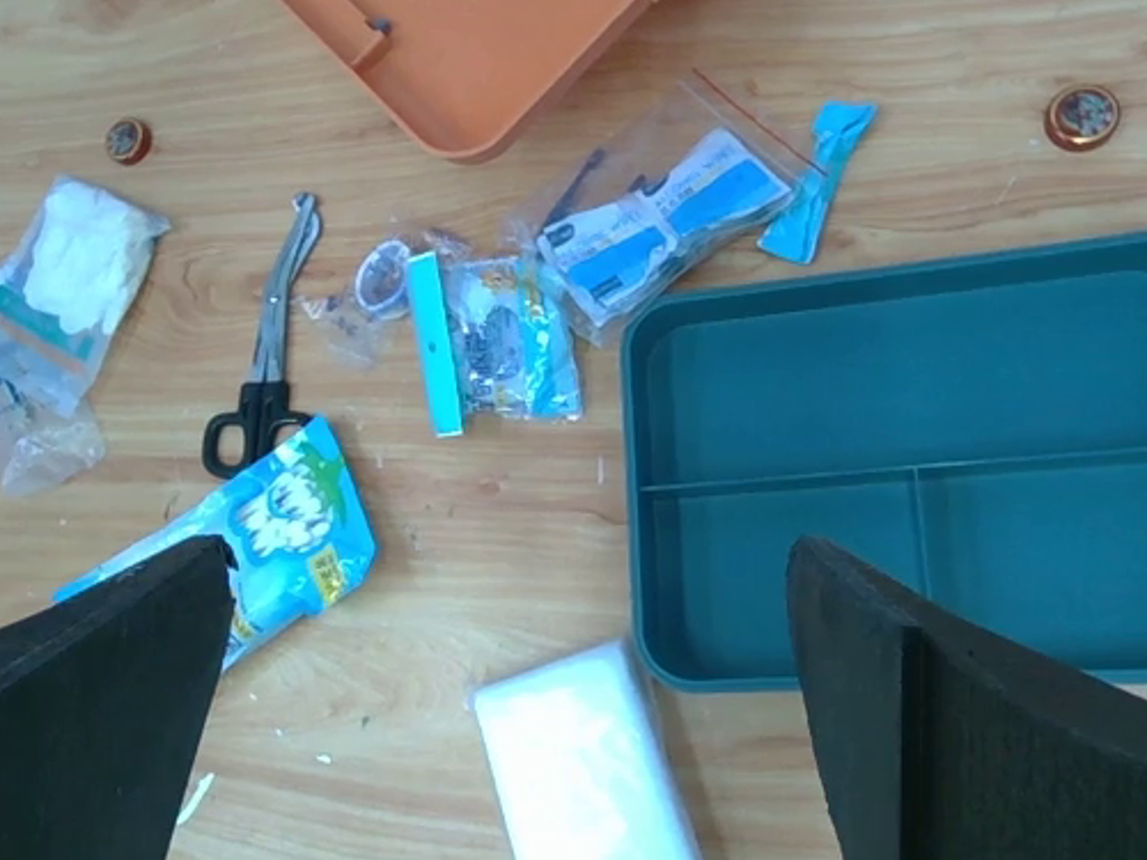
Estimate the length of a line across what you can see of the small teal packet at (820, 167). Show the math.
Physical span: about 7.2 cm
Edges: (782, 258), (848, 104)
Apparent span = sqrt((848 - 782)^2 + (258 - 104)^2) = 168 px
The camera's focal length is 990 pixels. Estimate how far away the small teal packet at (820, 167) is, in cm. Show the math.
Distance = focal length * physical span / apparent span = 990 * 7.2 / 168 = 42.4 cm
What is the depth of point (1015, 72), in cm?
40.1
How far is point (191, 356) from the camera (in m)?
0.503
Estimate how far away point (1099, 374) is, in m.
0.366
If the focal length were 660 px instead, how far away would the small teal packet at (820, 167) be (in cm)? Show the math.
Distance = focal length * physical span / apparent span = 660 * 7.2 / 168 = 28.3 cm
